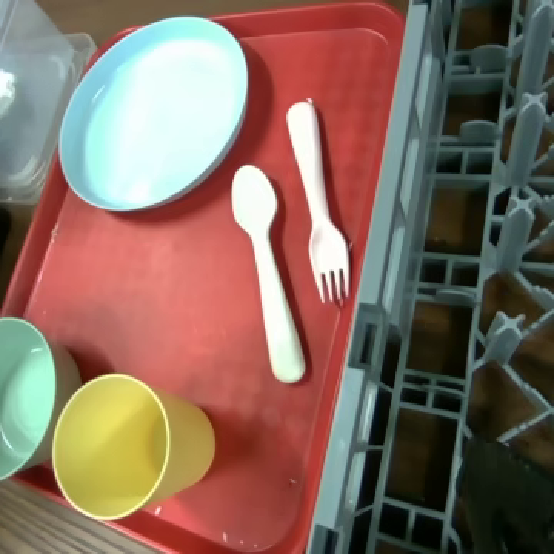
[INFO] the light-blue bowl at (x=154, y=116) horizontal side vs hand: left
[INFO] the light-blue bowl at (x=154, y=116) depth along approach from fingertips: 38.5 cm
